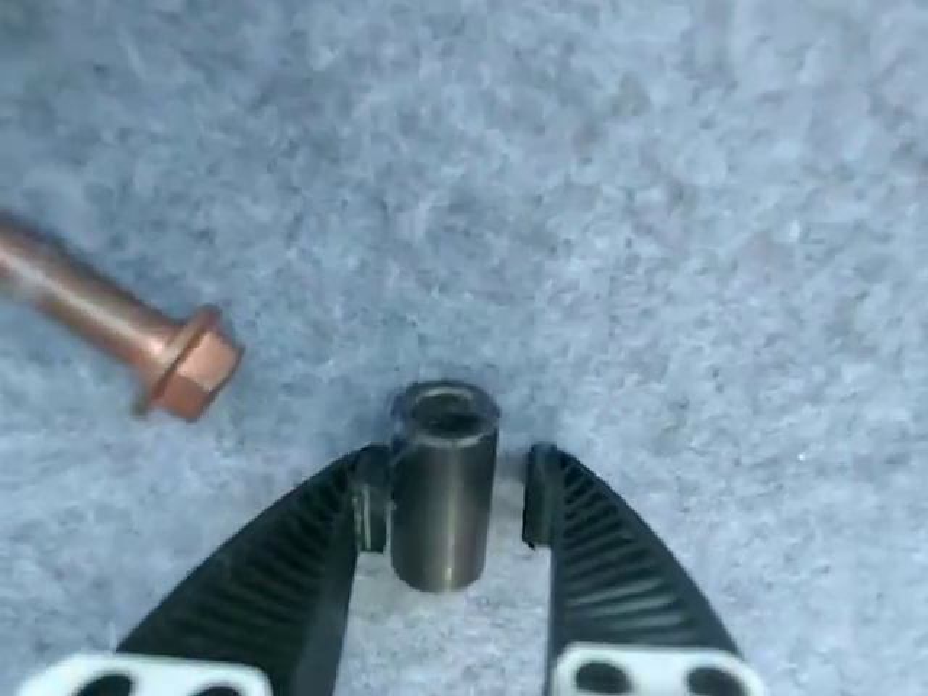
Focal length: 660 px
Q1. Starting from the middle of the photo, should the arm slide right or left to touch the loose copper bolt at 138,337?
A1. left

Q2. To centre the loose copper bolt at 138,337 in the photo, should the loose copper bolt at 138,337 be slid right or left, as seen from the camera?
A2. right

